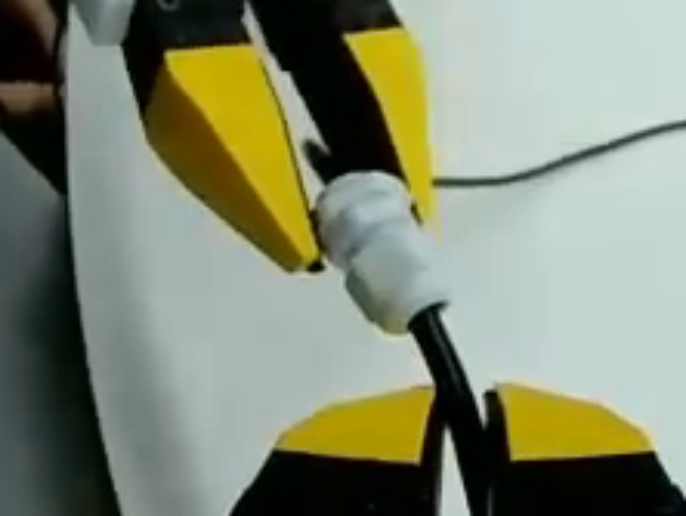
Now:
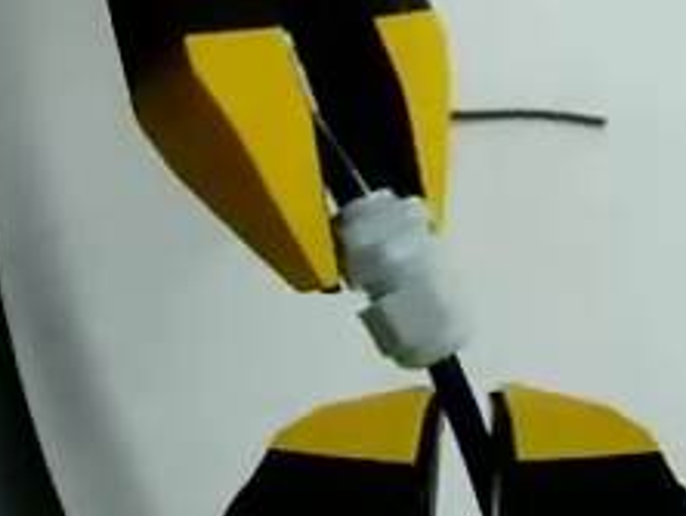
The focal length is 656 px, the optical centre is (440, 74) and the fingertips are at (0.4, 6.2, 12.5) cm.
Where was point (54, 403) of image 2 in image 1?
[134, 459]
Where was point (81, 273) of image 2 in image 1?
[166, 343]
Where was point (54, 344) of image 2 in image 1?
[142, 412]
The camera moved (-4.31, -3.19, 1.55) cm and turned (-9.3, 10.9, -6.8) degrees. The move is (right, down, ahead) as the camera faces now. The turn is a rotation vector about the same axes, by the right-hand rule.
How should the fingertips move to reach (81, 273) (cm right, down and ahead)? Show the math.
Same point in image 1: (166, 343)
Lens distortion: too large to triangulate
Depth ≈ 26.8 cm
Right of the camera ≈ -17.0 cm
Down from the camera ≈ 9.5 cm
From the fingertips = (right, down, depth) − fingertips = (-17.0, 9.5, 26.8) − (0.4, 6.2, 12.5) = (-17.4, 3.3, 14.3) cm
Would the fingertips close on that exact spot? no
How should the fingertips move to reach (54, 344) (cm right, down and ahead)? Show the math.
Same point in image 1: (142, 412)
Lens distortion: too large to triangulate
Depth ≈ 24.0 cm
Right of the camera ≈ -17.4 cm
Down from the camera ≈ 12.2 cm
From the fingertips = (right, down, depth) − fingertips = (-17.4, 12.2, 24.0) − (0.4, 6.2, 12.5) = (-17.8, 6.0, 11.5) cm
Would the fingertips close on that exact spot? no
